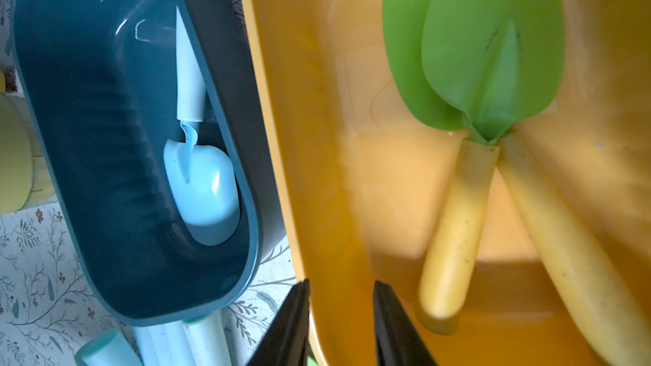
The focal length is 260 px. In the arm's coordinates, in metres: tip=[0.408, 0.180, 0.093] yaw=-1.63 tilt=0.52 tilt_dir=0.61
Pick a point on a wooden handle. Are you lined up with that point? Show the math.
Wooden handle: pixel (602, 307)
Going straight down, the gripper lands at: (385, 227)
Gap right in the picture ≈ 0.097 m
Gap up in the picture ≈ -0.008 m
Picture right, in the arm's axes = (cos(yaw), sin(yaw)) = (cos(-1.63), sin(-1.63)) = (-0.059, -0.998)
Picture up, in the arm's axes = (-sin(yaw), cos(yaw)) = (0.998, -0.059)
Move = gap right × picture right + gap up × picture up = 0.097 × (-0.059, -0.998) + (-0.008) × (0.998, -0.059) = (-0.014, -0.096) m
New position = tip + move = (0.408, 0.180) + (-0.014, -0.096) = (0.394, 0.084) m
Length of the move = √((-0.014)² + (-0.096)²) = 0.097 m
Lined up (within 0.02 m)? 0.097 ≥ 0.02, so no
